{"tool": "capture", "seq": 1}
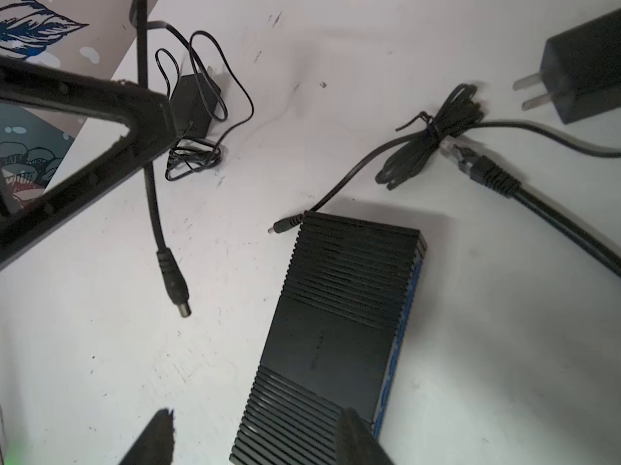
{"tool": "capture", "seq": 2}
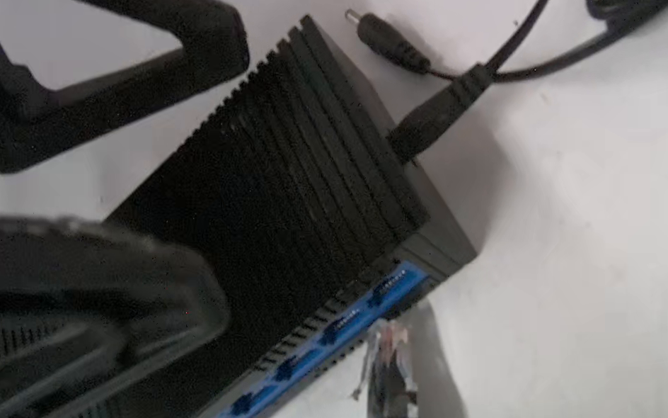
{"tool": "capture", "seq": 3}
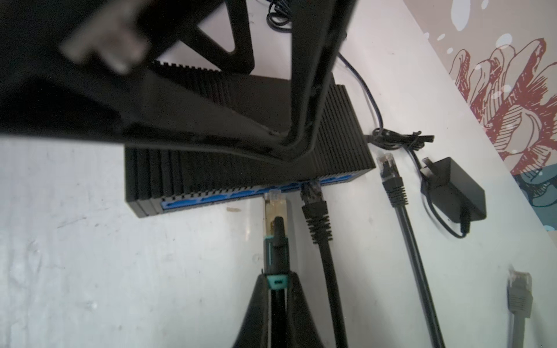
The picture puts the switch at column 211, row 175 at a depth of 89 millimeters.
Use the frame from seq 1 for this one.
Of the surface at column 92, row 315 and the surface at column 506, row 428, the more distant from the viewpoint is the surface at column 92, row 315.
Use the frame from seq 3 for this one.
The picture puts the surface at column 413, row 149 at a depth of 198 millimeters.
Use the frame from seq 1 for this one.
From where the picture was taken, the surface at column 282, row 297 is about 194 millimeters away.
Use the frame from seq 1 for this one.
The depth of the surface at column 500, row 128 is 205 millimeters.
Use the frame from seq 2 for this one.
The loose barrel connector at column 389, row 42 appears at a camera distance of 143 millimeters.
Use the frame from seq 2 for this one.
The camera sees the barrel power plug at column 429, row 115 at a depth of 107 millimeters.
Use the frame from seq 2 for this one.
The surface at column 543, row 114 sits 115 millimeters from the camera.
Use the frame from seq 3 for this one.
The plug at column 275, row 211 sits 98 millimeters from the camera.
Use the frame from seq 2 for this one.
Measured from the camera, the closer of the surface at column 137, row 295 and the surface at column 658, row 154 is the surface at column 137, row 295.
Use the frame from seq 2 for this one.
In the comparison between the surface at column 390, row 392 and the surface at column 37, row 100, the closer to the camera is the surface at column 390, row 392.
